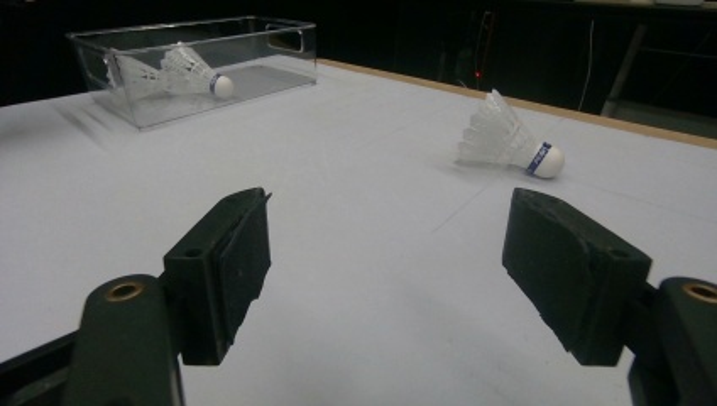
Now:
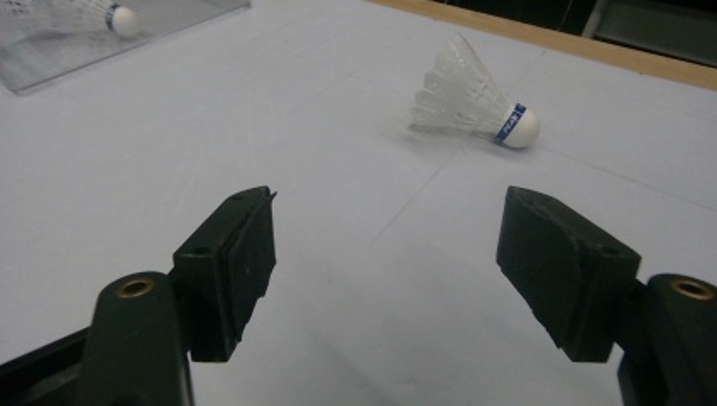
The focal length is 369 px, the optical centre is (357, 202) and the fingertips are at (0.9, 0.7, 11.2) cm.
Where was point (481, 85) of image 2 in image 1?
[514, 127]
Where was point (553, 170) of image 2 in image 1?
[577, 193]
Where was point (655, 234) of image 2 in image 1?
[668, 241]
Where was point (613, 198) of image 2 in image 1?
[630, 215]
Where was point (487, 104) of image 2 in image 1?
[520, 142]
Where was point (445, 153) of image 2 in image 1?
[486, 179]
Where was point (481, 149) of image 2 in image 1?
[515, 178]
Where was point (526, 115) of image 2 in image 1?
[552, 151]
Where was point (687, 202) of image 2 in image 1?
[695, 221]
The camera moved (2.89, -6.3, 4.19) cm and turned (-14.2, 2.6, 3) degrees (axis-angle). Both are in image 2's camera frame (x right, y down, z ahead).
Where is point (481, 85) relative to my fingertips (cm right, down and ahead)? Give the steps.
In image 1: (514, 127)
Lens distortion: small
Without the rotation = (514, 127) rotated by (14.2, -2.6, -3) degrees = (501, 18)
Disparity in y = 18 - 85 = -67 px
Pixels from centre = 18 - 202 = -184 px
Depth = (focal length × move down - pixels from centre × move ahead) / disparity = (369 × (-6.3) - (-184) × 4.19) / (-67) = (-2324.7 - (-770.96)) / (-67) = -1553.74 / (-67) = 23.2 cm
Right of the camera = (x - centre x) × depth / focal length = (481 - 357) × 23.2 / 369 = 7.8 cm
Down from the camera = (y - centre y) × depth / focal length = (85 - 202) × 23.2 / 369 = -7.4 cm
Offset = (right, down, depth) - fingertips = (7.8, -7.4, 23.2) - (0.9, 0.7, 11.2) = (6.9, -8.1, 12.0) cm
Would the fingertips close on that exact spot? no
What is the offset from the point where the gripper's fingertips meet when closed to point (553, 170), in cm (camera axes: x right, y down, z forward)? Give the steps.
In image 1: (577, 193)
Lens distortion: small
Without the rotation = (577, 193) rotated by (14.2, -2.6, -3) degrees = (560, 89)
Disparity in y = 89 - 170 = -81 px
Pixels from centre = 89 - 202 = -113 px
Depth = (focal length × move down - pixels from centre × move ahead) / disparity = (369 × (-6.3) - (-113) × 4.19) / (-81) = (-2324.7 - (-473.47)) / (-81) = -1851.23 / (-81) = 22.9 cm
Right of the camera = (x - centre x) × depth / focal length = (553 - 357) × 22.9 / 369 = 12.2 cm
Down from the camera = (y - centre y) × depth / focal length = (170 - 202) × 22.9 / 369 = -2.0 cm
Offset = (right, down, depth) - fingertips = (12.2, -2.0, 22.9) - (0.9, 0.7, 11.2) = (11.3, -2.7, 11.7) cm
Would the fingertips close on that exact spot? no
